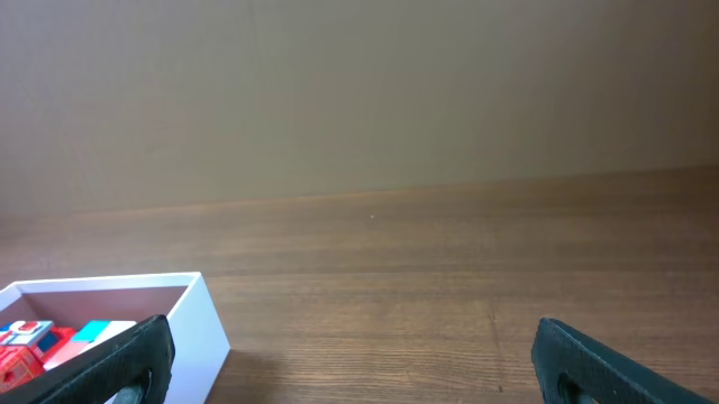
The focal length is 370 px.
(1) So how far away from us is the spot at (665, 150) in this picture? (Unit: mm)
Solution: 568 mm
(2) How much distance separates the camera from the spot at (365, 330)? (Unit: mm)
Solution: 351 mm
(3) does the spot at (305, 61) sit closer to the lens than the spot at (597, 245) does
Solution: No
(4) From this vantage point, how far off is the spot at (291, 71)? (Unit: mm)
Solution: 568 mm
(5) How far away does the spot at (473, 147) sit from the point where this was shot? (Unit: mm)
Solution: 595 mm
